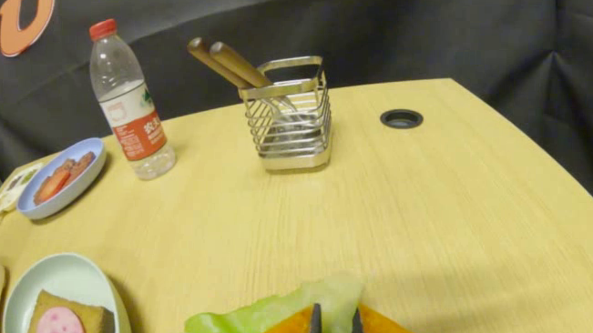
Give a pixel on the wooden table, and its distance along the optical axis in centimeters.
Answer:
(448,227), 20.5 centimeters

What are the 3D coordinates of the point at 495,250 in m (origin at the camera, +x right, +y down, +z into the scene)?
(0.147, 0.073, 0.174)

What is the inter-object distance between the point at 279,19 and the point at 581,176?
2.646 feet

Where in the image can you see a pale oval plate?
(69, 281)

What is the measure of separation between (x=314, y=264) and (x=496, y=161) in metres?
0.229

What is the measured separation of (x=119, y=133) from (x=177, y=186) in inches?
4.33

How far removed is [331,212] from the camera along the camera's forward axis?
25.0cm

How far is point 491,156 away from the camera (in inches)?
10.70

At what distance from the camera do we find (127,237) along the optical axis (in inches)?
10.54

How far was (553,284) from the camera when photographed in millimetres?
130

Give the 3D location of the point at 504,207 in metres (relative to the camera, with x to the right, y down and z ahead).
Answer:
(0.179, 0.041, 0.207)

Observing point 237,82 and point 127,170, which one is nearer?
point 237,82

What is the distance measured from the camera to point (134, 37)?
52.9 centimetres

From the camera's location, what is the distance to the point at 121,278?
219mm

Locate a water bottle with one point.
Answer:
(127,101)

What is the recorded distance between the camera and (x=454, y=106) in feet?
1.261

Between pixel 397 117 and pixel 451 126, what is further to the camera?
pixel 397 117

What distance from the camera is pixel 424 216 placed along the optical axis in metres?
0.223

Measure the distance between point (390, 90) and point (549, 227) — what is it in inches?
14.41

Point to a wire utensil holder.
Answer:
(291,115)

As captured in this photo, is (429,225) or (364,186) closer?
(429,225)
